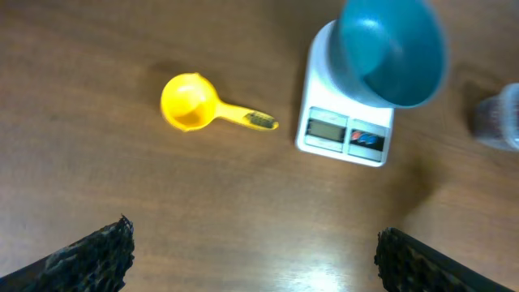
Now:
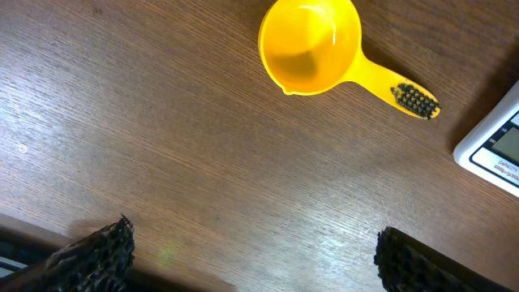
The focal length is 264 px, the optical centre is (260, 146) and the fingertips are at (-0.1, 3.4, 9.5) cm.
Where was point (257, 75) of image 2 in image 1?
[166, 131]
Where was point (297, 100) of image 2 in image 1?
[194, 138]
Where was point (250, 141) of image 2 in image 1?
[174, 174]
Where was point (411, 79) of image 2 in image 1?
[253, 109]
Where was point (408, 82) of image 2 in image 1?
[252, 111]
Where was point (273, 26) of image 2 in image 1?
[168, 102]
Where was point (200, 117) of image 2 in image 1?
[135, 167]
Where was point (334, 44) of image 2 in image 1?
[205, 102]
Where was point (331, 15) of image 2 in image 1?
[198, 89]
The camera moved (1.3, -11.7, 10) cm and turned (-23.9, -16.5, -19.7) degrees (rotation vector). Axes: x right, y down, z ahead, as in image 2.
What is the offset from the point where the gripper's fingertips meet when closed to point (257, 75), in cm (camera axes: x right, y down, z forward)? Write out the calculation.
Same point in image 1: (166, 131)
Lens distortion: small
Corrected for the turn = (166, 131) rotated by (23.9, 16.5, 19.7) degrees = (270, -5)
Parallax in y = -5 - 75 = -80 px
Pixels from centre = -5 - 146 = -151 px
Depth = (focal length * move down - pixels from centre * move ahead) / parallax = (264 * (-11.7) - (-151) * 10) / (-80) = (-3088.8 - (-1510)) / (-80) = -1578.8 / (-80) = 19.7 cm
Right of the camera = (x - centre x) * depth / focal length = (257 - 260) * 19.7 / 264 = -0.2 cm
Down from the camera = (y - centre y) * depth / focal length = (75 - 146) * 19.7 / 264 = -5.3 cm
From the fingertips = (right, down, depth) - fingertips = (-0.2, -5.3, 19.7) - (-0.1, 3.4, 9.5) = (-0.1, -8.7, 10.2) cm
Would the fingertips close on that exact spot? no
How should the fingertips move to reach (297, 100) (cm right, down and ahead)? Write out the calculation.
Same point in image 1: (194, 138)
Lens distortion: small
Corrected for the turn = (194, 138) rotated by (23.9, 16.5, 19.7) degrees = (295, 12)
Parallax in y = 12 - 100 = -88 px
Pixels from centre = 12 - 146 = -134 px
Depth = (focal length * move down - pixels from centre * move ahead) / parallax = (264 * (-11.7) - (-134) * 10) / (-88) = (-3088.8 - (-1340)) / (-88) = -1748.8 / (-88) = 19.9 cm
Right of the camera = (x - centre x) * depth / focal length = (297 - 260) * 19.9 / 264 = 2.8 cm
Down from the camera = (y - centre y) * depth / focal length = (100 - 146) * 19.9 / 264 = -3.5 cm
From the fingertips = (right, down, depth) - fingertips = (2.8, -3.5, 19.9) - (-0.1, 3.4, 9.5) = (2.9, -6.9, 10.4) cm
Would the fingertips close on that exact spot? no
